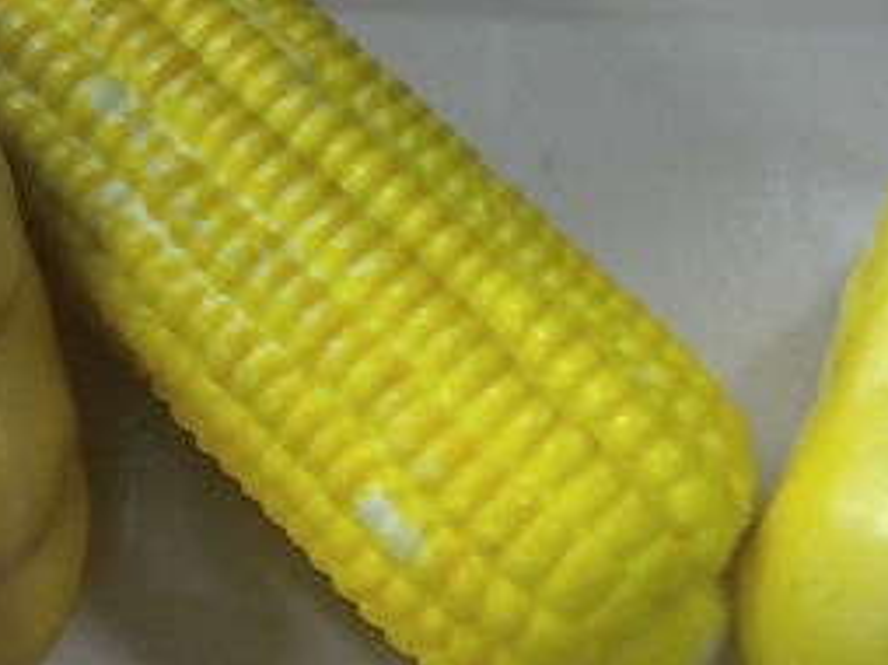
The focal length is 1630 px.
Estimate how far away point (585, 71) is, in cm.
24.9
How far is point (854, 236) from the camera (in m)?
0.24
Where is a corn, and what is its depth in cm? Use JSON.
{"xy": [501, 456], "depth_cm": 18.4}
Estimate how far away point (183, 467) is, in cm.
22.3
